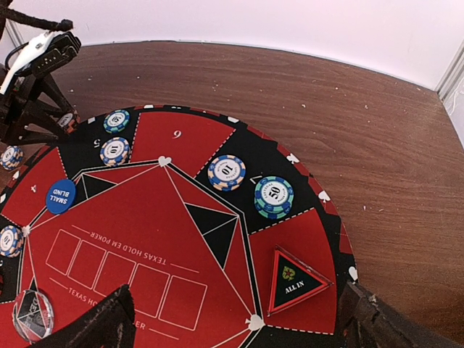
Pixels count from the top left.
Let me know the depth of the blue button located at (61, 193). Answer in cm. Tell me briefly.
Around 25.3 centimeters.

What lateral correction lines the TCP up with the blue button located at (61, 193)? Answer in cm. Answer in a sentence.
It's 21.8 centimeters to the left.

